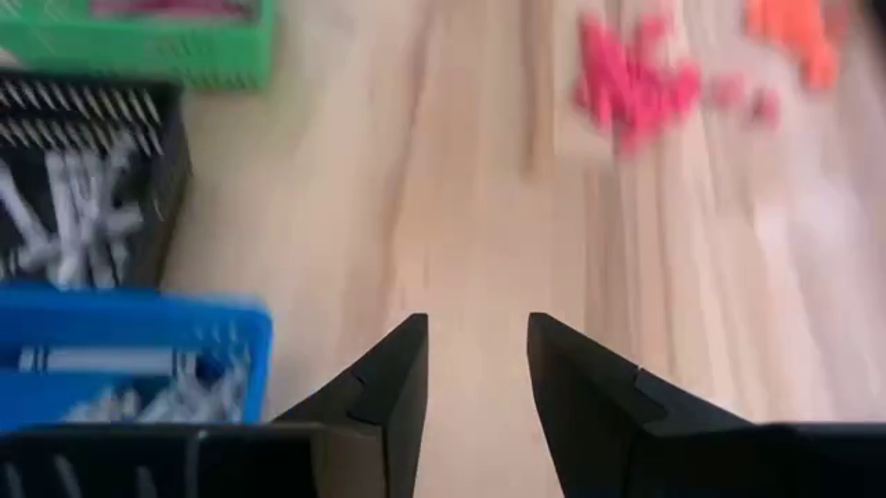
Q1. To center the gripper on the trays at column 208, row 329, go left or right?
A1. Left

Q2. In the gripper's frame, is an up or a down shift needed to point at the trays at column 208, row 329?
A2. Down

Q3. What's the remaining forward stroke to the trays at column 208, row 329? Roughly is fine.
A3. Approximately 6 centimeters

